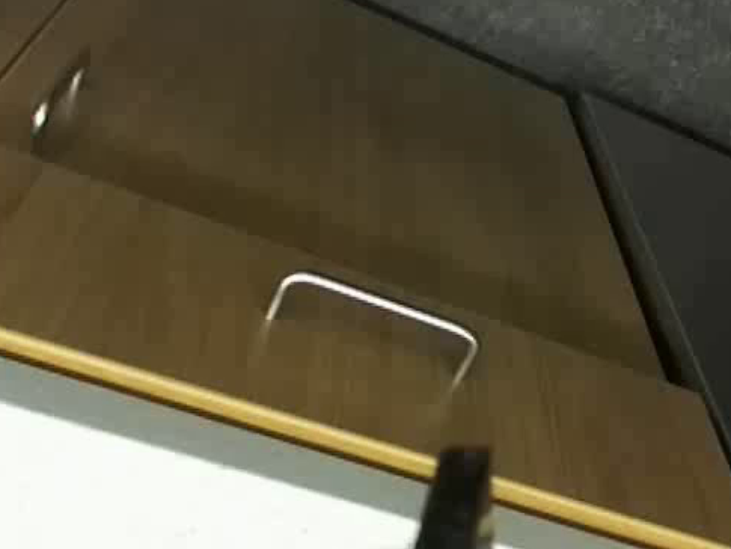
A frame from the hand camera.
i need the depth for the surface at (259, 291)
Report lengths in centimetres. approximately 59.3 cm
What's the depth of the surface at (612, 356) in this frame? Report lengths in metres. approximately 0.725 m
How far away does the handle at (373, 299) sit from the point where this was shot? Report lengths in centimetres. approximately 56.7 cm
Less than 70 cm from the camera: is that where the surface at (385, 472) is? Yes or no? yes
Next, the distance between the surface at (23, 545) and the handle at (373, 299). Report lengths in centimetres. approximately 19.3 cm
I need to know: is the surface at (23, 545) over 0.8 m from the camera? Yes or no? no
